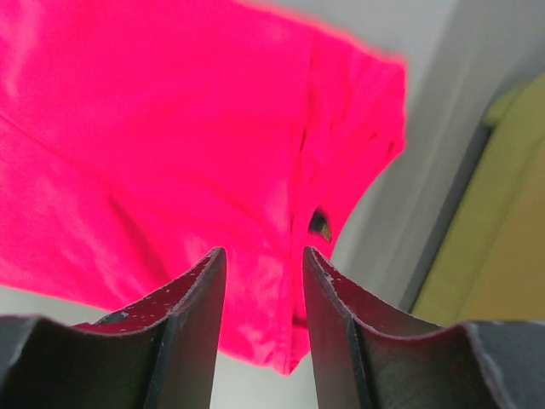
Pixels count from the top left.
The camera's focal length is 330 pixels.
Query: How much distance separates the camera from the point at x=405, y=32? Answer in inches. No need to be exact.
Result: 9 in.
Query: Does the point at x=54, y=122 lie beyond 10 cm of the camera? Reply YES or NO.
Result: YES.
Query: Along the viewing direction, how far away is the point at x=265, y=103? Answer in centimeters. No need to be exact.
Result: 20 cm.
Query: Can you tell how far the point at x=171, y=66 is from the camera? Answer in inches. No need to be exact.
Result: 7 in.
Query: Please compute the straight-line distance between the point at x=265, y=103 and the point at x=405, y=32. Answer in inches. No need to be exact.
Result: 4 in.
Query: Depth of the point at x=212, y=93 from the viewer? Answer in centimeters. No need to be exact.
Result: 20 cm.
